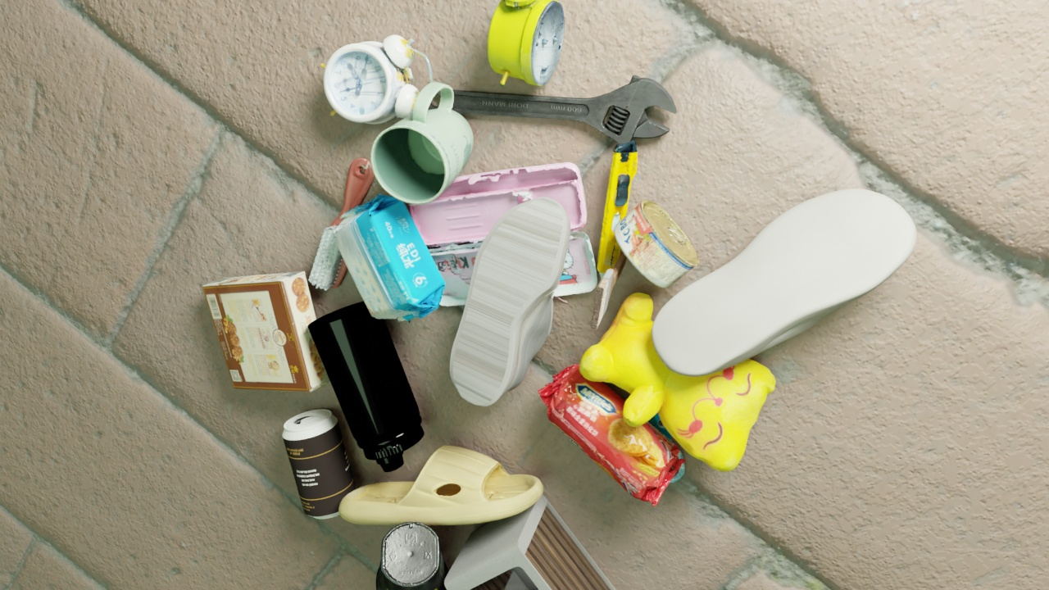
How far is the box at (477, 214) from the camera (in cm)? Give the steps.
Edge pixels: (413, 221), (585, 196)
Physical size across the view ≈ 19.4 cm
Apparent size = sqrt((585 - 413)^2 + (221 - 196)^2) = 174 px
Focal length ≈ 750 px
Depth = focal length * physical size / apparent size = 750 * 19.4 / 174 = 83.6 cm
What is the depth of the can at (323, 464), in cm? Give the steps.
Edge pixels: (305, 411), (335, 516)
Physical size across the view ≈ 14.2 cm
Apparent size = sqrt((335 - 305)^2 + (516 - 411)^2) = 109 px
Depth = focal length * physical size / apparent size = 750 * 14.2 / 109 = 97.7 cm
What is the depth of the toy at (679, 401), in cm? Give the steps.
Edge pixels: (584, 352), (745, 449)
Physical size across the view ≈ 20.0 cm
Apparent size = sqrt((745 - 584)^2 + (449 - 352)^2) = 188 px
Depth = focal length * physical size / apparent size = 750 * 20.0 / 188 = 79.8 cm
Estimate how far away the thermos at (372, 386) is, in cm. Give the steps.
Edge pixels: (338, 309), (403, 464)
Physical size across the view ≈ 20.4 cm
Apparent size = sqrt((403 - 338)^2 + (464 - 309)^2) = 168 px
Depth = focal length * physical size / apparent size = 750 * 20.4 / 168 = 91.1 cm
